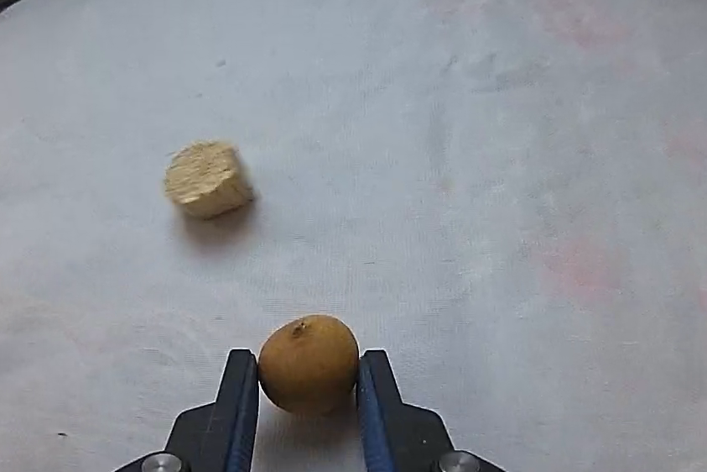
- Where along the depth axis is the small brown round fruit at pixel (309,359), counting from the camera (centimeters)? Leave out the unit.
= 11.5
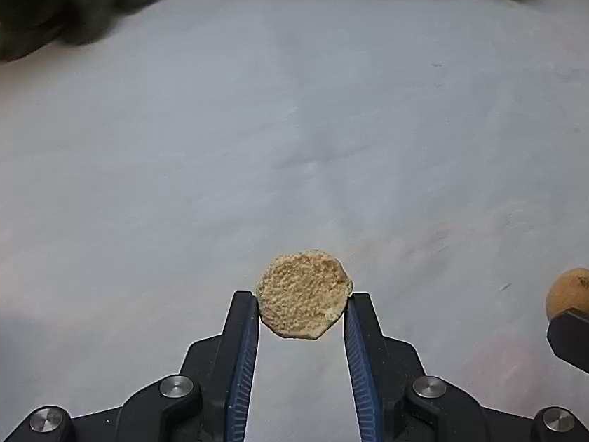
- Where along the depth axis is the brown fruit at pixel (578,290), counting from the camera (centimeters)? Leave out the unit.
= 12.7
